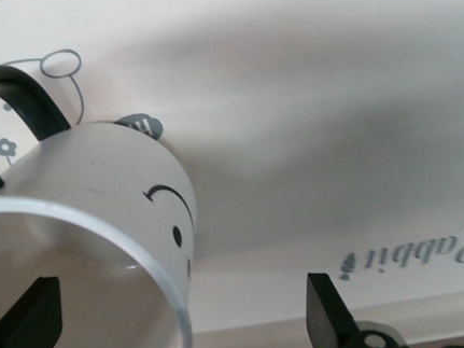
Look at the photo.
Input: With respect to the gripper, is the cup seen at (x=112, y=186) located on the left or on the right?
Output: left
